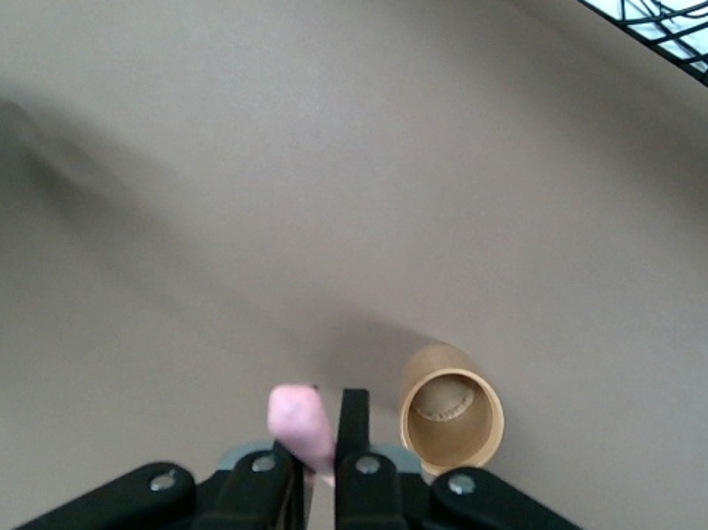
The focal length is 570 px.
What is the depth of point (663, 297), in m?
0.55
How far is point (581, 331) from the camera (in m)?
0.55
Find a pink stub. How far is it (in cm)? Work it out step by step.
Location: (299, 428)
Edge pixels: (301, 384), (301, 460)
Size in the image = 460 - 384 = 76 px
Actual size ≈ 1.6 cm
Distance from the camera = focal length * actual size / size in the image = 570 * 1.6 / 76 = 12.0 cm
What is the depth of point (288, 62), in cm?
58.2
